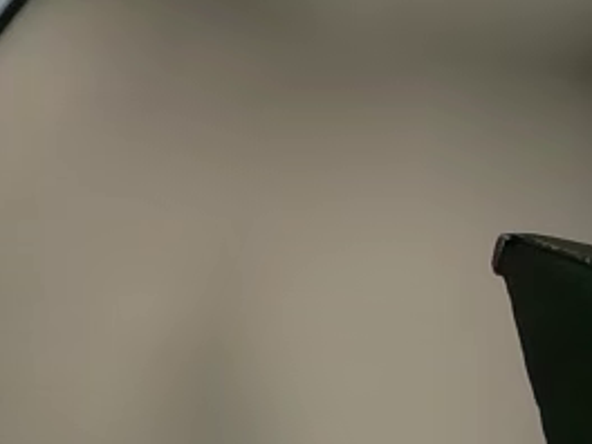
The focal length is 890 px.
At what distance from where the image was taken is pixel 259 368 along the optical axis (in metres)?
0.194

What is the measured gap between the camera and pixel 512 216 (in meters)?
0.231

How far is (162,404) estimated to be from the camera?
0.185 metres

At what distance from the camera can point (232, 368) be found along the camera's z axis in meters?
0.193
